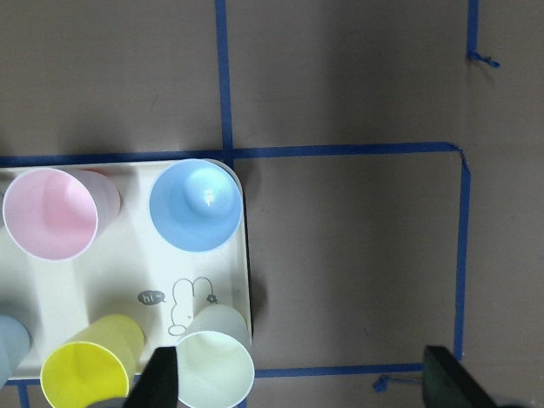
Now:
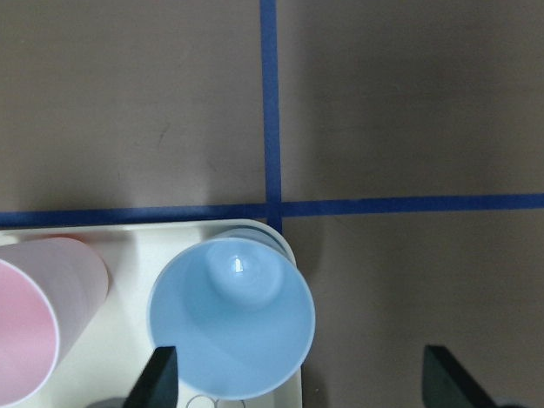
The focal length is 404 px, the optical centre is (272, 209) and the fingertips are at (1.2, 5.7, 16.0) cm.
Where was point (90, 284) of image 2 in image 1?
[110, 199]
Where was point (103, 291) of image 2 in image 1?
[117, 207]
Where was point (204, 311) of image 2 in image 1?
[183, 216]
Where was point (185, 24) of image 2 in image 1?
[166, 28]
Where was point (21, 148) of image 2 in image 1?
[60, 111]
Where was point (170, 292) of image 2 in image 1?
[160, 199]
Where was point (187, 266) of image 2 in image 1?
[171, 184]
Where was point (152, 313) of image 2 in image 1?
[150, 209]
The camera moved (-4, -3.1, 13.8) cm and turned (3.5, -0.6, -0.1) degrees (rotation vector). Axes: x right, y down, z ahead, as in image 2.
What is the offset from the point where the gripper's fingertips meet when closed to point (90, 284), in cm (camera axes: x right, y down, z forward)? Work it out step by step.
Match in image 1: (110, 199)
Lens distortion: small
Corrected for the turn = (110, 199) rotated by (-3.5, 0.6, 0.1) degrees = (115, 223)
Shift in y = 223 - 284 = -61 px
Pixels from centre = 223 - 209 = 14 px
Depth = (focal length * move down - pixels from centre * move ahead) / shift = (404 * (-3.1) - 14 * 13.8) / (-61) = (-1252.4 - 193.2) / (-61) = -1445.6 / (-61) = 23.7 cm
Right of the camera = (x - centre x) * depth / focal length = (90 - 272) * 23.7 / 404 = -10.7 cm
Down from the camera = (y - centre y) * depth / focal length = (284 - 209) * 23.7 / 404 = 4.4 cm
From the fingertips = (right, down, depth) - fingertips = (-10.7, 4.4, 23.7) - (1.2, 5.7, 16.0) = (-11.9, -1.3, 7.7) cm
Between the fingers? no
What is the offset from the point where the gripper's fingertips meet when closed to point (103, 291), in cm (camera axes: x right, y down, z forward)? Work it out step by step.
Match in image 1: (117, 207)
Lens distortion: small
Corrected for the turn = (117, 207) rotated by (-3.5, 0.6, 0.1) degrees = (122, 231)
Shift in y = 231 - 291 = -60 px
Pixels from centre = 231 - 209 = 22 px
Depth = (focal length * move down - pixels from centre * move ahead) / shift = (404 * (-3.1) - 22 * 13.8) / (-60) = (-1252.4 - 303.6) / (-60) = -1556 / (-60) = 25.9 cm
Right of the camera = (x - centre x) * depth / focal length = (103 - 272) * 25.9 / 404 = -10.8 cm
Down from the camera = (y - centre y) * depth / focal length = (291 - 209) * 25.9 / 404 = 5.3 cm
From the fingertips = (right, down, depth) - fingertips = (-10.8, 5.3, 25.9) - (1.2, 5.7, 16.0) = (-12.0, -0.4, 9.9) cm
Between the fingers? no
